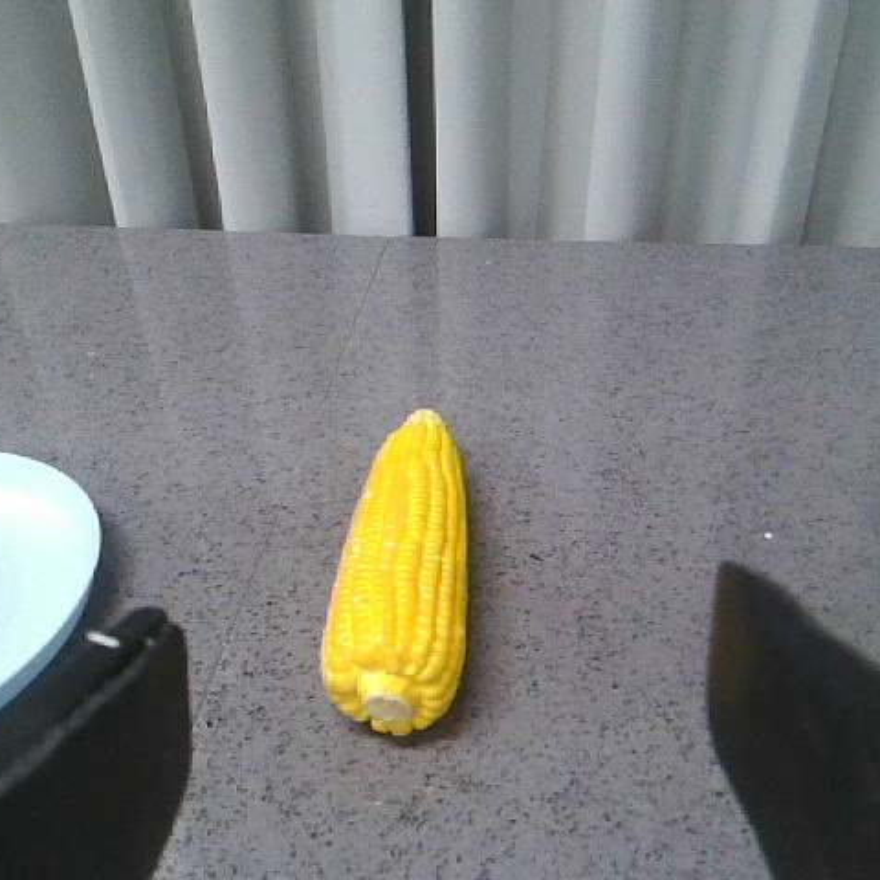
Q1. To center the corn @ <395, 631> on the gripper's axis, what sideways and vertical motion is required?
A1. 1.8 cm to the left; 10.5 cm down

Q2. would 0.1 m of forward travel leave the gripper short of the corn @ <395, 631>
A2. yes

